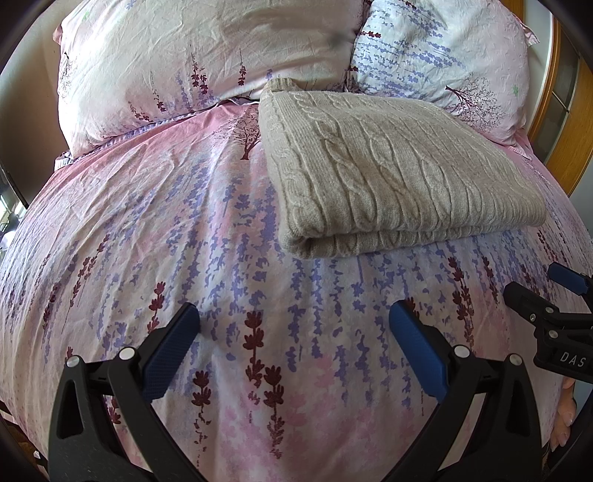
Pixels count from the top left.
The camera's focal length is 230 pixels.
3D distance between the spot at pixel <292, 388> and the spot at pixel <140, 273>	11.9 cm
distance from camera to the spot at pixel <116, 148>	23.5 cm
depth at the spot at pixel <310, 54>	22.0 cm
3D dist the spot at pixel <310, 54> to the spot at pixel <356, 122>	19.2 cm
the spot at pixel <292, 388> or the spot at pixel <140, 273> farther away	The spot at pixel <140, 273>
foreground pick, the spot at pixel <256, 421> vs the spot at pixel <356, 122>	The spot at pixel <256, 421>
distance from the spot at pixel <116, 148> to the spot at pixel <256, 421>	36.0 cm
the spot at pixel <273, 89> observed depth	22.7 cm
